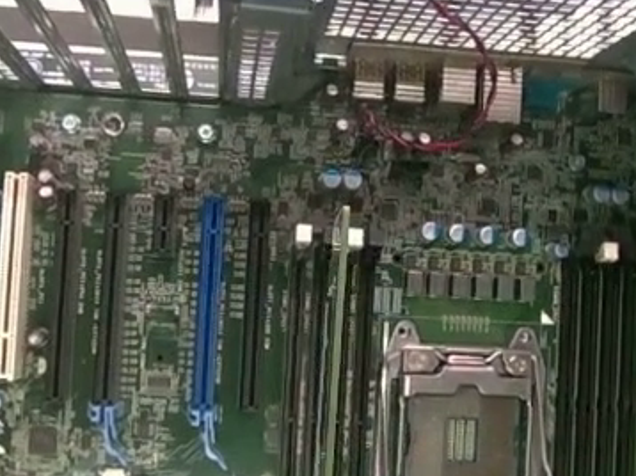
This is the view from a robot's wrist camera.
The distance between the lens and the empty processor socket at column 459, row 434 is 12.3 in.
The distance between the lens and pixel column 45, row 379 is 11.5 in.
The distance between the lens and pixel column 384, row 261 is 12.5 in.
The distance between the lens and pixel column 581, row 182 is 13.1 in.
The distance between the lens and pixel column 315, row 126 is 12.5 in.
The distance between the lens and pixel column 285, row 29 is 8.7 in.
